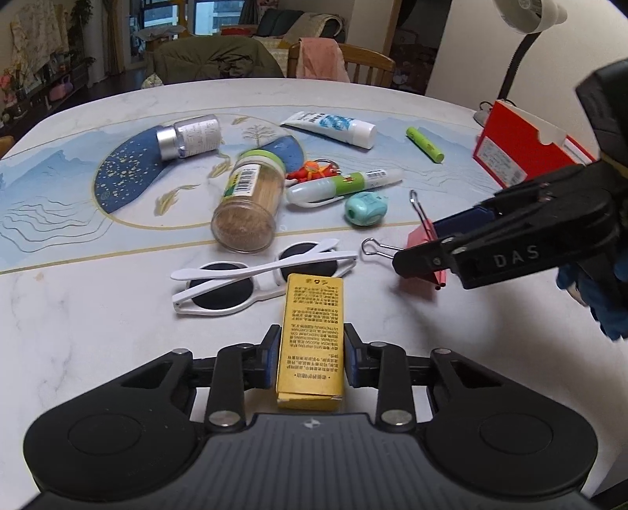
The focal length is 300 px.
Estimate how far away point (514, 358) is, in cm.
18.3
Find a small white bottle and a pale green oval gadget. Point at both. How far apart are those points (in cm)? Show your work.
Small white bottle: at (197, 135), depth ~ 27.6 cm
Pale green oval gadget: at (365, 208), depth ~ 24.1 cm
Gap in the image plane ~ 18.8 cm
Depth gap = 27.6 - 24.1 = 3.5 cm
Straight-line distance = sqrt(gap in the image plane**2 + depth gap**2) = sqrt(18.8**2 + 3.5**2) = 19.1 cm
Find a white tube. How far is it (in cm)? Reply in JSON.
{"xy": [354, 132], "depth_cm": 33.7}
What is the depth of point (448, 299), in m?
0.21
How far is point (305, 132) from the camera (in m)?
0.37
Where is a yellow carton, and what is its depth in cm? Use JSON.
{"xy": [310, 379], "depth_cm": 12.4}
